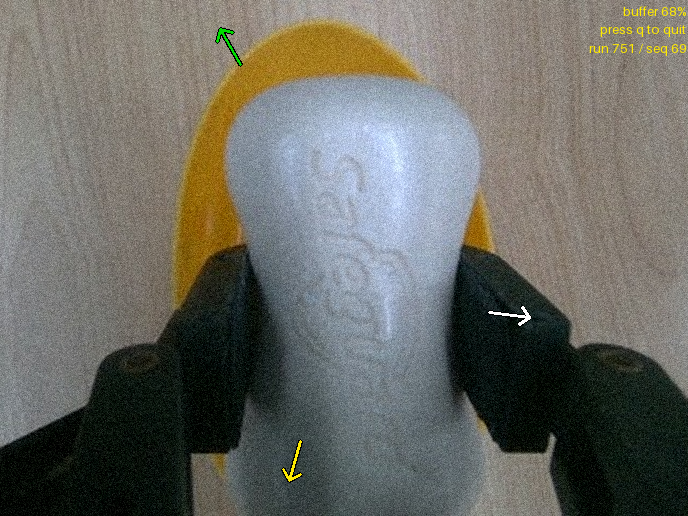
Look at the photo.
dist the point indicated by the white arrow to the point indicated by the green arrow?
5.8 inches.
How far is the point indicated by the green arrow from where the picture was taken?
6.5 inches.
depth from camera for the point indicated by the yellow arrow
3.2 inches.
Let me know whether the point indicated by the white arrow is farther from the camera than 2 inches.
Yes.
